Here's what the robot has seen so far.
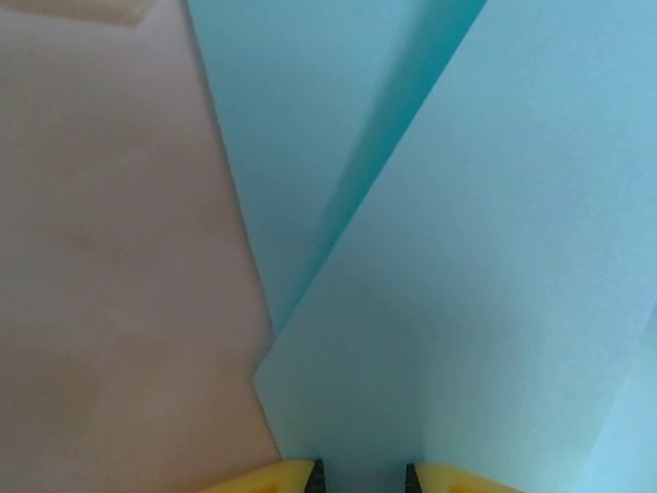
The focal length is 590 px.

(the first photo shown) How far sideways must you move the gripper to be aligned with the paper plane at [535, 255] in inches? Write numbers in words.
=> Right one inch.
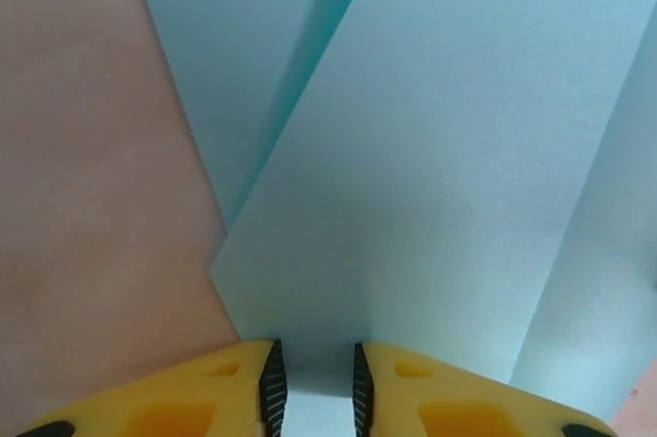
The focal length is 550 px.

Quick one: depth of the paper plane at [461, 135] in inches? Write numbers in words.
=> Four inches.
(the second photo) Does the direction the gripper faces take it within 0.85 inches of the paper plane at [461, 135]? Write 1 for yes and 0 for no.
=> 0
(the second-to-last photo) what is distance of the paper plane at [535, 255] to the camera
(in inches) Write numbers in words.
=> Four inches.
